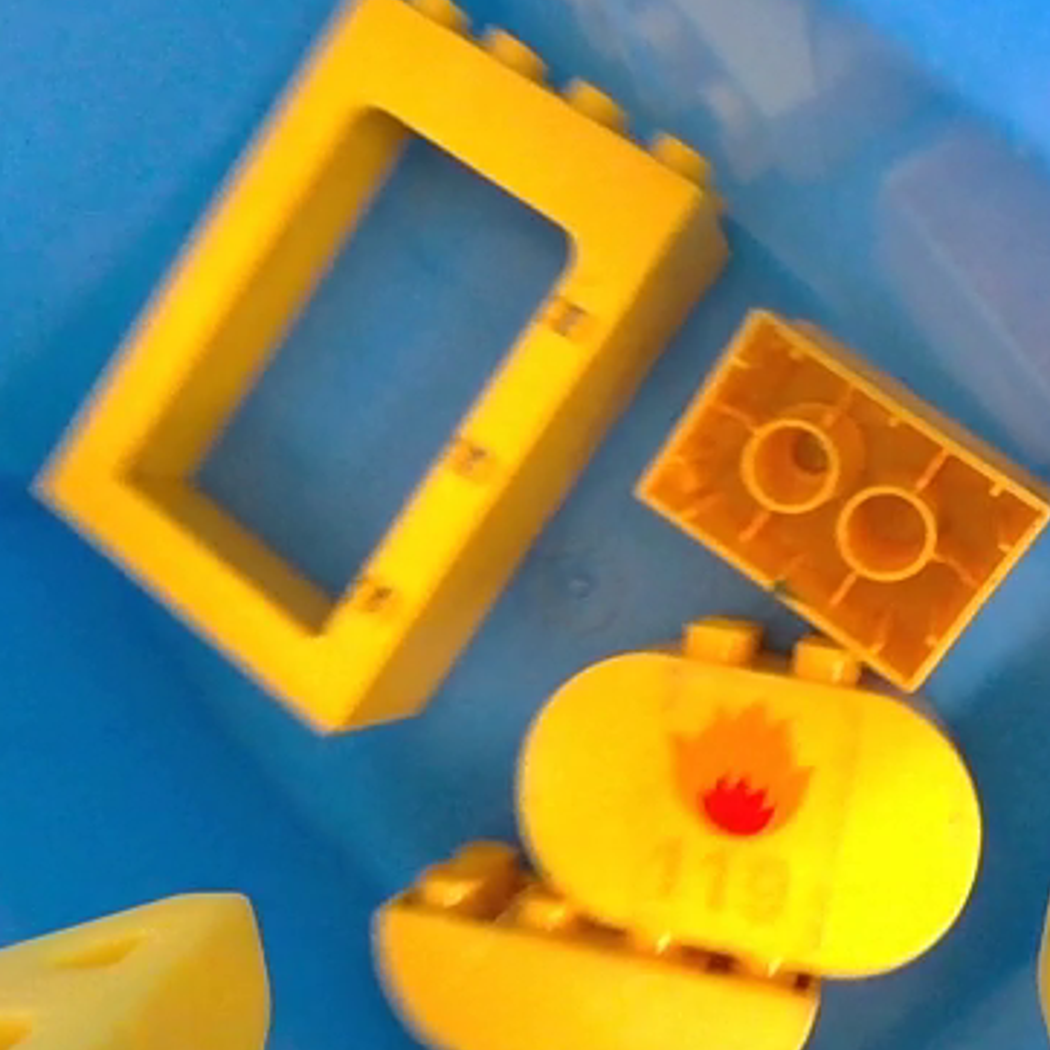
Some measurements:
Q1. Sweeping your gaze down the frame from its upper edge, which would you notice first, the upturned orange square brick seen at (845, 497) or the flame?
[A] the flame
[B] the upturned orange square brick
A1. B

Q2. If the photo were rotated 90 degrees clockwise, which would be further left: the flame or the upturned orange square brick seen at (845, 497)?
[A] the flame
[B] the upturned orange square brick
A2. A

